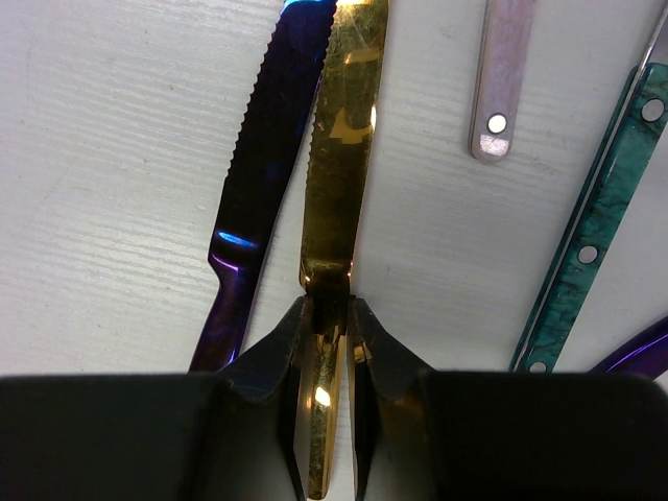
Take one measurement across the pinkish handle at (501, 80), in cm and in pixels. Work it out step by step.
Physical span ≈ 1.3 cm
Edge pixels: (476, 77), (521, 83)
Apparent span = √((521 - 476)² + (83 - 77)²) = 45 px
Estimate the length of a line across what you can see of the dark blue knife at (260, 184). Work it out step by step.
Physical span ≈ 1.9 cm
Edge pixels: (227, 175), (284, 192)
Apparent span = √((284 - 227)² + (192 - 175)²) = 59 px
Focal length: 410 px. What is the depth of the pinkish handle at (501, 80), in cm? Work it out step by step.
Distance = focal length × physical span / apparent span = 410 × 1.3 / 45 = 11.8 cm
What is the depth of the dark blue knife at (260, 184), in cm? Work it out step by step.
Distance = focal length × physical span / apparent span = 410 × 1.9 / 59 = 13.2 cm
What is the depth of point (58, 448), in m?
0.030
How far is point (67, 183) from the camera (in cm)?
13.5
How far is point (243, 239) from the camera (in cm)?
14.0
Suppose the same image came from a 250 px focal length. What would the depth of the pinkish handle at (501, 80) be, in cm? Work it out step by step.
Distance = focal length × physical span / apparent span = 250 × 1.3 / 45 = 7.2 cm
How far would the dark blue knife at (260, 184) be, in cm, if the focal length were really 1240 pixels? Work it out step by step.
Distance = focal length × physical span / apparent span = 1240 × 1.9 / 59 = 39.9 cm
